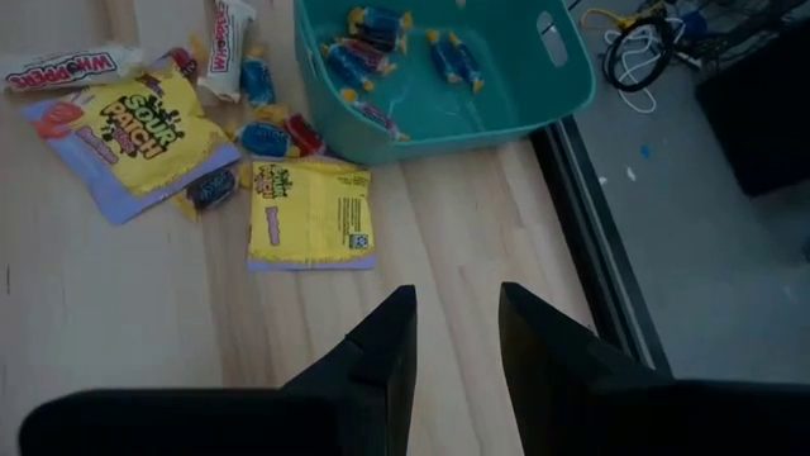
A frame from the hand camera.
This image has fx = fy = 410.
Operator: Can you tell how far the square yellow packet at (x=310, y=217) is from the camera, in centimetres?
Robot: 26.6 centimetres
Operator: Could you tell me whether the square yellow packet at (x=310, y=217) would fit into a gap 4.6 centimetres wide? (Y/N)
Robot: N
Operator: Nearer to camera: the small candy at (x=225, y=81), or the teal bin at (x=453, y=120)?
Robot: the small candy
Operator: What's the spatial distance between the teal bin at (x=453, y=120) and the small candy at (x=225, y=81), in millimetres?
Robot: 172 millimetres
